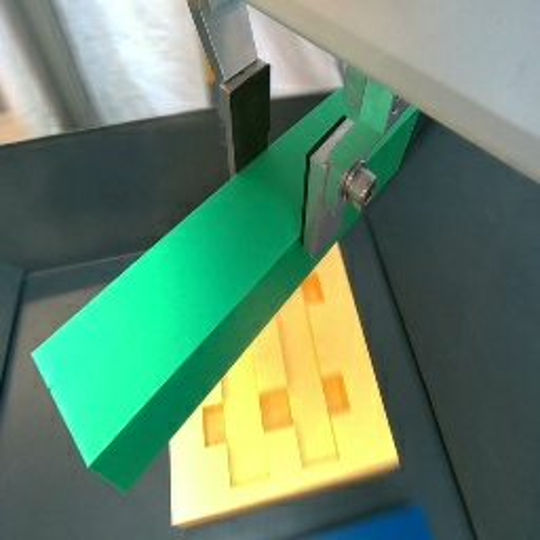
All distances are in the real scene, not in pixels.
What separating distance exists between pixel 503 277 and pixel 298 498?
0.29m

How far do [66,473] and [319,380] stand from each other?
0.999 feet

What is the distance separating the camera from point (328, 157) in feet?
0.39

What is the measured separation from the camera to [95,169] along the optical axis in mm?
417

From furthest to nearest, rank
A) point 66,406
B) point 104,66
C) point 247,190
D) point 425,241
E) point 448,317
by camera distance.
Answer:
1. point 104,66
2. point 425,241
3. point 448,317
4. point 247,190
5. point 66,406

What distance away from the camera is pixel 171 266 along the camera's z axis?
5.41 inches

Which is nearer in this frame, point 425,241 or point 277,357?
point 277,357

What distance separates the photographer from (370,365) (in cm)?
37.1

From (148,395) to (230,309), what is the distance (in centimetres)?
3.8

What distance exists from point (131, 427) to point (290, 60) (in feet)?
1.53

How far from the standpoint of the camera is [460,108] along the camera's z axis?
60mm

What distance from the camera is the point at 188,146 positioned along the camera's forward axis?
427mm

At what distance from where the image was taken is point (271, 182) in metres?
0.16

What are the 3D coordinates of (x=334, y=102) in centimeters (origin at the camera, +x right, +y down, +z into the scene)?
(4.2, -7.4, 19.4)

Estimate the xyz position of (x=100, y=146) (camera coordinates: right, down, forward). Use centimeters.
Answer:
(-20.1, -11.4, 40.2)

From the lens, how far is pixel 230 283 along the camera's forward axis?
135mm

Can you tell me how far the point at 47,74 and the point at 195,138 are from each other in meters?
0.20

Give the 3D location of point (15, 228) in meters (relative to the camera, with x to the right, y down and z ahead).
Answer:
(-0.335, -0.041, 0.440)

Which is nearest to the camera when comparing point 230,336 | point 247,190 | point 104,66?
point 230,336

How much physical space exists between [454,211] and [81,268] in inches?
20.82

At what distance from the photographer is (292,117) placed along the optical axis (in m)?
0.43

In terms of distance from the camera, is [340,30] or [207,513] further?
[207,513]

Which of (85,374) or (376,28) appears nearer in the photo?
(376,28)
